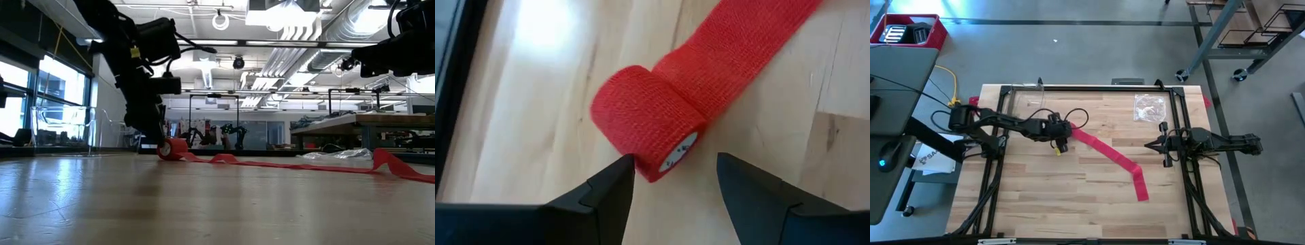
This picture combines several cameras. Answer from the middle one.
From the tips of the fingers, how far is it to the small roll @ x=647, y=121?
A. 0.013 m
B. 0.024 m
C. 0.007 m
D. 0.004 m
B
